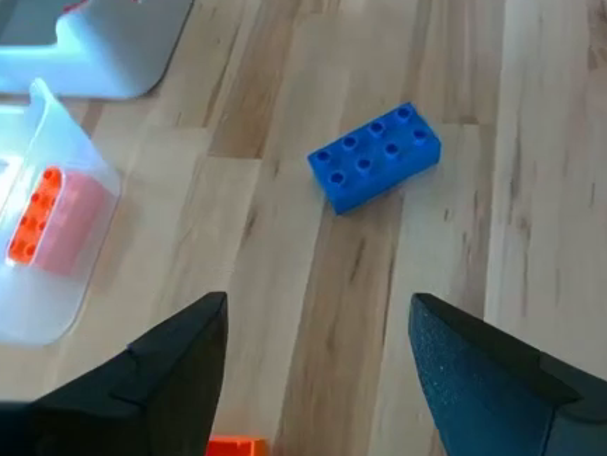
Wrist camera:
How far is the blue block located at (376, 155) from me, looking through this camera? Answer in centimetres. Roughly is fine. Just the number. 24
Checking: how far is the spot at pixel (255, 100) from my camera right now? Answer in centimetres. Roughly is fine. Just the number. 30
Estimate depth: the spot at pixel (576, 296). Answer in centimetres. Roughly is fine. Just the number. 21
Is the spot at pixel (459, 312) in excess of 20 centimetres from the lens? no
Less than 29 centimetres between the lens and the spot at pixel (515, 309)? yes
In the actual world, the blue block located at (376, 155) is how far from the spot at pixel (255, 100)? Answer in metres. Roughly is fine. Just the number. 0.10
